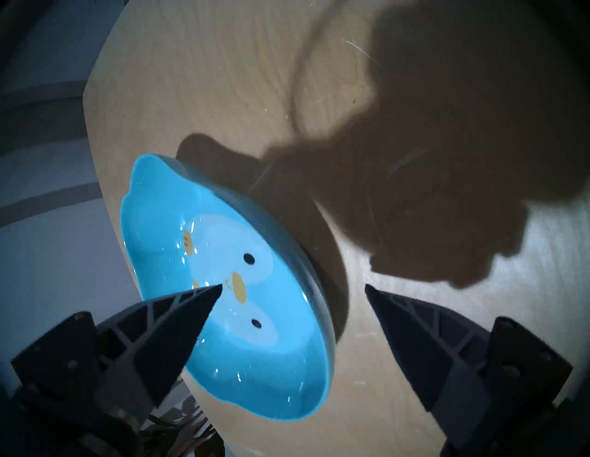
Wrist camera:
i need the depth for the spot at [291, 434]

~10.1 in

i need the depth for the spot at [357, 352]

~6.3 in

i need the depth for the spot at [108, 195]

~13.4 in

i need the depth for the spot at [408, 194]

~4.4 in

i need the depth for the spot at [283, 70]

~5.0 in

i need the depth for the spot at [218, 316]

~9.6 in

